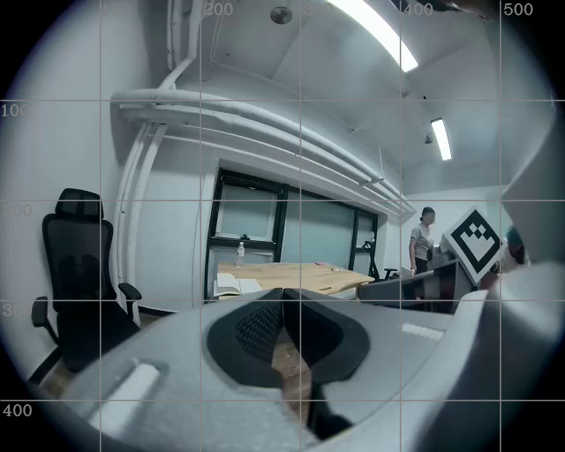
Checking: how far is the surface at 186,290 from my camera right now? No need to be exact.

1.1 m.

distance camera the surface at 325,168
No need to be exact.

1.8 m.

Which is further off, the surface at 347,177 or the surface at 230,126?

The surface at 347,177.

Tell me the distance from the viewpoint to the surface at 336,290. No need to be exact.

0.9 m.

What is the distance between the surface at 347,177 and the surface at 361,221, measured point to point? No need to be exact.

1.5 m.

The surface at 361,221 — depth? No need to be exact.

2.8 m.

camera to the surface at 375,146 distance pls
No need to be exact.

2.4 m.

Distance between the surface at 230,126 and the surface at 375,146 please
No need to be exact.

3.1 m.

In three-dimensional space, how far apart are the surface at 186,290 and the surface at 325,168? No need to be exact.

2.3 m.

